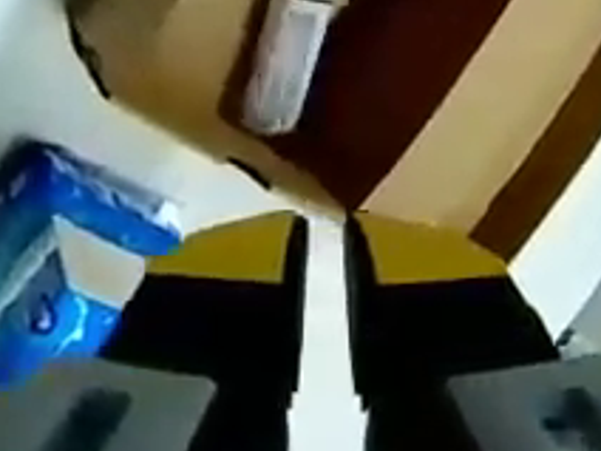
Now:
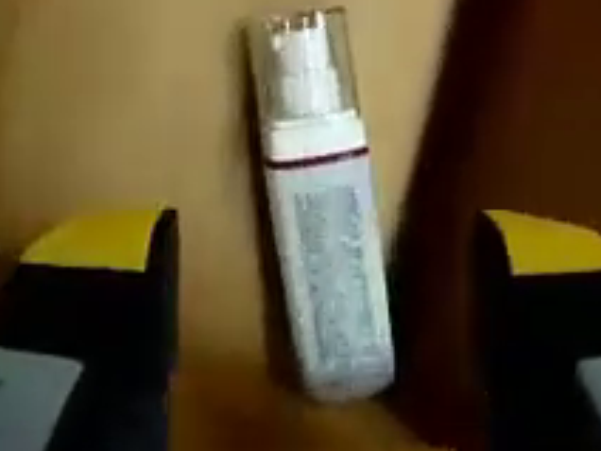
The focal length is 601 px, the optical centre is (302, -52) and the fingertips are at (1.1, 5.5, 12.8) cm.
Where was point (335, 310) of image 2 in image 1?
[277, 80]
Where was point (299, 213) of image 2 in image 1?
[287, 19]
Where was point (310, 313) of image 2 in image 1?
[263, 77]
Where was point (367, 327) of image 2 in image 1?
[293, 96]
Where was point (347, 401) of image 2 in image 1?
[254, 139]
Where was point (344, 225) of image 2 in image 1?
[301, 36]
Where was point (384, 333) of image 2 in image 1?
[299, 102]
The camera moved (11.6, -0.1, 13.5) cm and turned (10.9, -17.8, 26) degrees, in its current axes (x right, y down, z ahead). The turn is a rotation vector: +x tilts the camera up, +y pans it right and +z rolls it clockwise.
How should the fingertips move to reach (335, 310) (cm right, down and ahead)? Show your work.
Match in image 1: (277, 80)
Lens distortion: noticeable, but triangulation still works here
With the camera's turn undone = (277, 80) rotated by (-10.9, 17.8, -26) degrees = (563, 166)
Parallax in x = 563 - 335 = 228 px
Pixels from centre = 563 - 302 = 261 px
Depth = (focal length * move right - pixels from centre * move ahead) / parallax = (601 * 11.6 - 261 * 13.5) / 228 = (6971.6 - 3523.5) / 228 = 3448.1 / 228 = 15.1 cm
Right of the camera: about 1.0 cm
Down from the camera: about 10.5 cm
Offset = (right, down, depth) - fingertips = (1.0, 10.5, 15.1) - (1.1, 5.5, 12.8) = (-0.1, 5.0, 2.3) cm
Between the fingers? no
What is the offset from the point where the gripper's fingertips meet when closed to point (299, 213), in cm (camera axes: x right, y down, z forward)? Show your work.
Match in image 1: (287, 19)
Lens distortion: noticeable, but triangulation still works here
With the camera's turn undone = (287, 19) rotated by (-10.9, 17.8, -26) degrees = (540, 97)
Parallax in x = 540 - 299 = 241 px
Pixels from centre = 540 - 302 = 238 px
Depth = (focal length * move right - pixels from centre * move ahead) / parallax = (601 * 11.6 - 238 * 13.5) / 241 = (6971.6 - 3213) / 241 = 3758.6 / 241 = 15.6 cm
Right of the camera: about -0.1 cm
Down from the camera: about 7.4 cm
Offset = (right, down, depth) - fingertips = (-0.1, 7.4, 15.6) - (1.1, 5.5, 12.8) = (-1.2, 1.9, 2.8) cm
Between the fingers? no
